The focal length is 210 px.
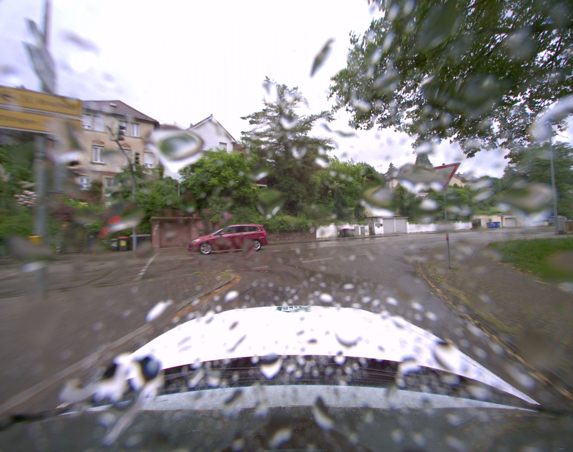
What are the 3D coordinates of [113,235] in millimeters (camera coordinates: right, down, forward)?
(-13408, 792, 16218)

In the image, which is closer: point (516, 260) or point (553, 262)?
point (553, 262)

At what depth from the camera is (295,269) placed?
7.14 metres

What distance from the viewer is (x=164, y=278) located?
5.90 meters

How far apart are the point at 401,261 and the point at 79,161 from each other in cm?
998

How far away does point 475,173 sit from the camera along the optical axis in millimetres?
6189

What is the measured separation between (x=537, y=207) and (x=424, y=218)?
44.6m

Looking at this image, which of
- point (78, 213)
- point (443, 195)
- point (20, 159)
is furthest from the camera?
point (443, 195)

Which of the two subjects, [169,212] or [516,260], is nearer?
[516,260]

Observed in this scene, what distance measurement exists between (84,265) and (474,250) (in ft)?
55.0

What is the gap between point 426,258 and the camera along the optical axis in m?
8.52

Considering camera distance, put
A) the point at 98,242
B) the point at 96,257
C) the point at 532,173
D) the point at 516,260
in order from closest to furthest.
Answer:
the point at 516,260
the point at 96,257
the point at 98,242
the point at 532,173

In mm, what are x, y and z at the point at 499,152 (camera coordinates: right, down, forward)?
(5679, -1946, 5839)

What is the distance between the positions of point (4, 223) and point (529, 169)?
98987mm

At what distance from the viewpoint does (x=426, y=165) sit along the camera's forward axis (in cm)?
680

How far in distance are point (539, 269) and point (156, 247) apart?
67.0 ft

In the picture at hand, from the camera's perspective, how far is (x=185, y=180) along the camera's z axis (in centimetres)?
2167

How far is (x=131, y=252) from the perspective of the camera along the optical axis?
1533 cm

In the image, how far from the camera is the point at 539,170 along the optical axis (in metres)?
58.7

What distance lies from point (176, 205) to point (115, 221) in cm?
477

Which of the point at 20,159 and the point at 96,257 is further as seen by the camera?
the point at 96,257

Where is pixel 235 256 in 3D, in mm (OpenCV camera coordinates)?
(-2576, 1501, 10128)

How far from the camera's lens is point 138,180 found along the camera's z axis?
63.0 feet
